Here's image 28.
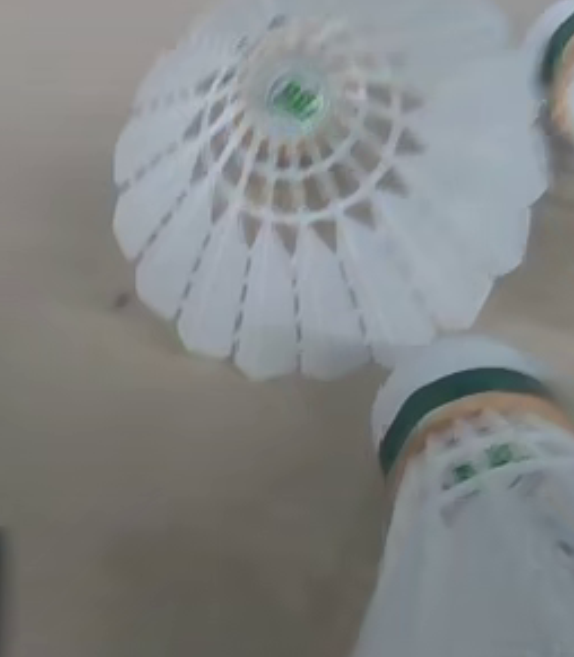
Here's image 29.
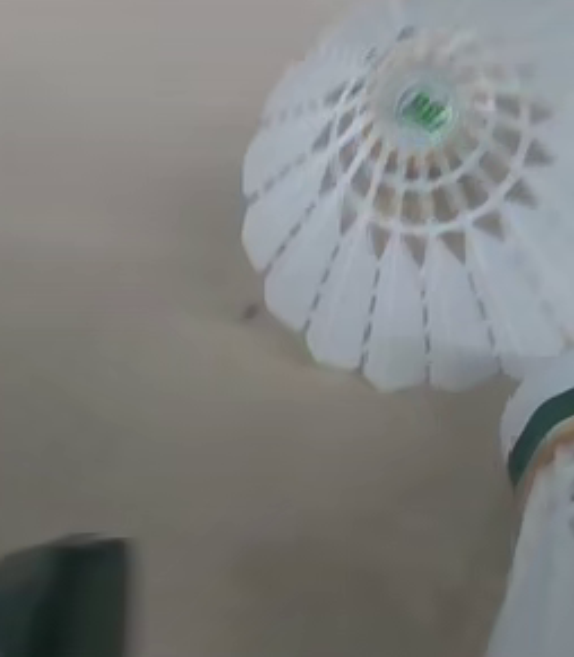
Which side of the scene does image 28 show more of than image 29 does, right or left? right
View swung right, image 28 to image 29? no
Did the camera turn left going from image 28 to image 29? yes
